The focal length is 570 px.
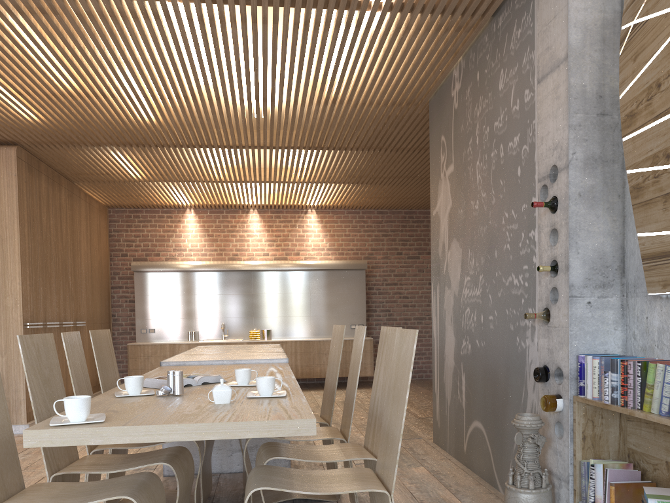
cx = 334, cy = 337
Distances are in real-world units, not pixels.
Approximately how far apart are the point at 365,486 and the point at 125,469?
115 centimetres

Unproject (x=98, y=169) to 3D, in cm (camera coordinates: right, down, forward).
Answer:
(-314, -224, 763)

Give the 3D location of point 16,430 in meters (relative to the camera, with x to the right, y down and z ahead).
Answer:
(-3.55, 1.03, 6.40)

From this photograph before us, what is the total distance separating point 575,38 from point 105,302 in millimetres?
8631

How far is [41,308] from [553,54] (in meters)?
6.26

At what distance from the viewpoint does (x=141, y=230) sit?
34.0ft

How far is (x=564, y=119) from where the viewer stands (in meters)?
3.05

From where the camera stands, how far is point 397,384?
2.50 meters

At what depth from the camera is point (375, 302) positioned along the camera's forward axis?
10929 millimetres

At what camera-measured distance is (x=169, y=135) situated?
20.8 ft

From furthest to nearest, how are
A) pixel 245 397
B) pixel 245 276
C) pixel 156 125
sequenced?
pixel 245 276, pixel 156 125, pixel 245 397

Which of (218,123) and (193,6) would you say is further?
(218,123)

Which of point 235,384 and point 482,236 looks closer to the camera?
point 235,384

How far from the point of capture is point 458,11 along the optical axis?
3.82 m

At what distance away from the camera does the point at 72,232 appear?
8228 millimetres

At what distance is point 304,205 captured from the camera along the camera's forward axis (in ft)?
34.1

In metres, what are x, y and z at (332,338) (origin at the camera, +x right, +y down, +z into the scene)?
(-0.02, 0.01, 4.15)

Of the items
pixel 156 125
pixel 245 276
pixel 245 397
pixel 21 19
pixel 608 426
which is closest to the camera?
pixel 245 397

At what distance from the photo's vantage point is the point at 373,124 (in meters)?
6.03

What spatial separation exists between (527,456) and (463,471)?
1.46 metres

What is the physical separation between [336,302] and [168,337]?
3.04m

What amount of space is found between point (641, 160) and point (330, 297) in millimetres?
7922

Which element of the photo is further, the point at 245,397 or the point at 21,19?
the point at 21,19
